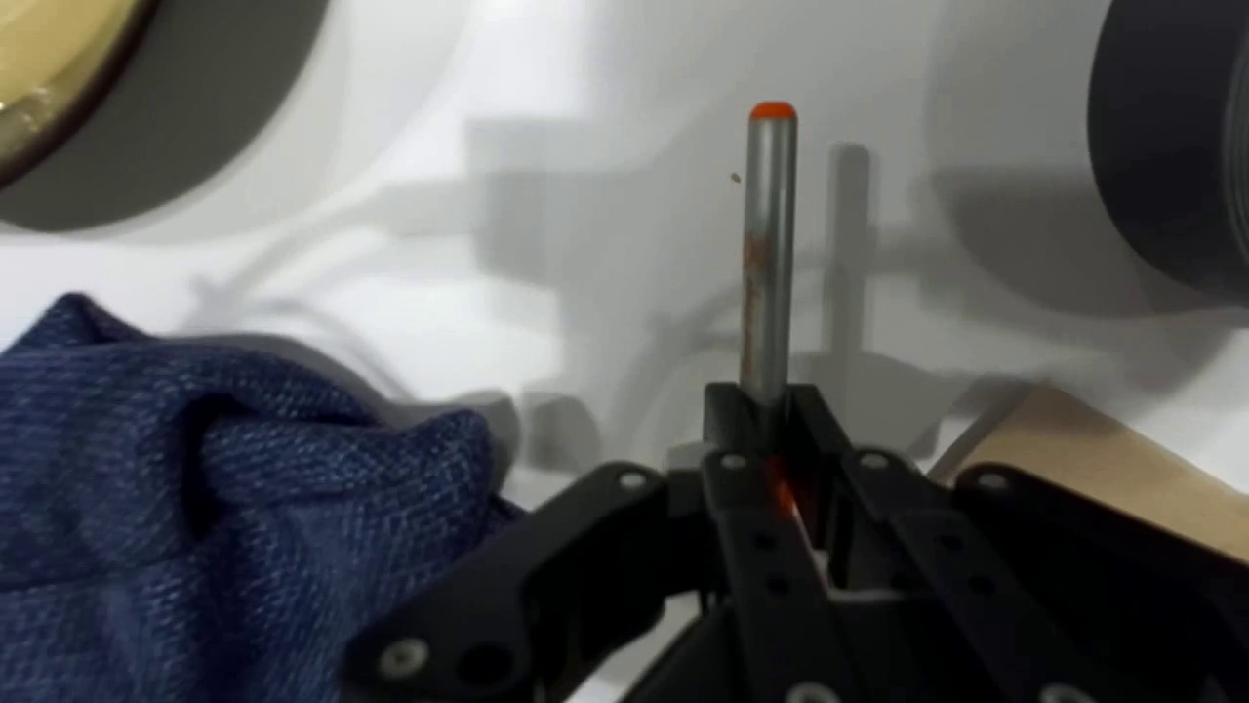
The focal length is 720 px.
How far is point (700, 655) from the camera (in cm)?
8.6
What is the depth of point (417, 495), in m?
0.196
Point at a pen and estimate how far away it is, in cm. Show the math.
Pixel: (767, 255)
Opposite edges: (762, 404), (773, 103)
Size in pixels = sqrt((773 - 762)^2 + (404 - 103)^2) = 301 px
Actual size ≈ 6.4 cm
Depth = focal length * actual size / size in pixels = 720 * 6.4 / 301 = 15.3 cm
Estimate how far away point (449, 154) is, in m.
0.210
